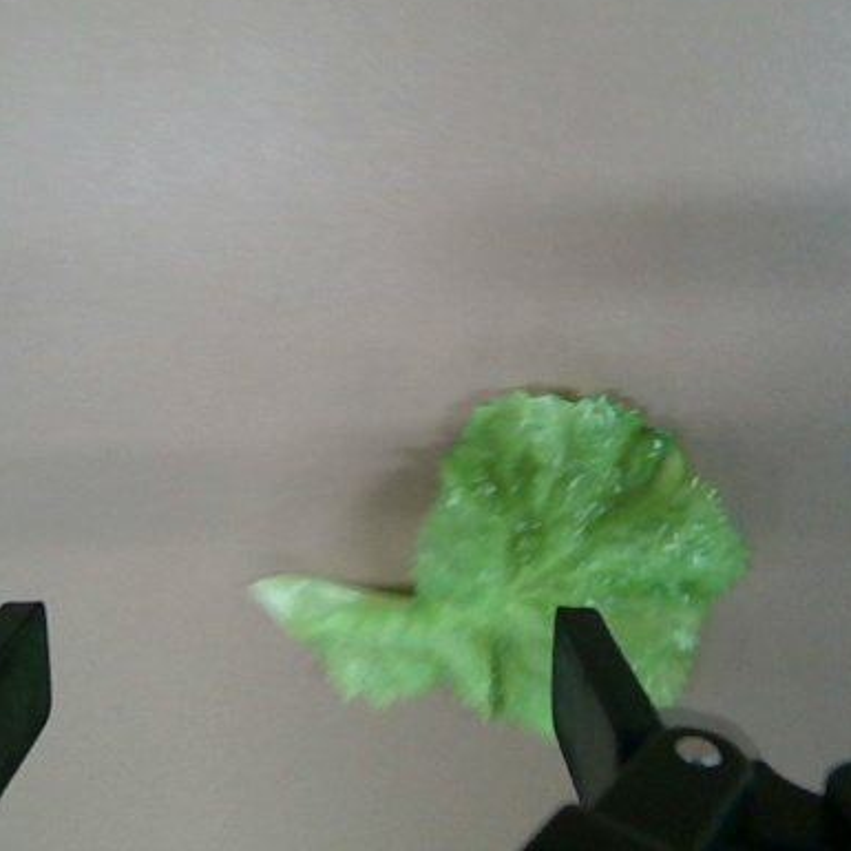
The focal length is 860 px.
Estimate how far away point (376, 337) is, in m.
0.305
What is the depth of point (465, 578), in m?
0.305
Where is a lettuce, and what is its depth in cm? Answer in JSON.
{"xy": [571, 502], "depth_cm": 29.4}
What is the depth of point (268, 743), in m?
0.338
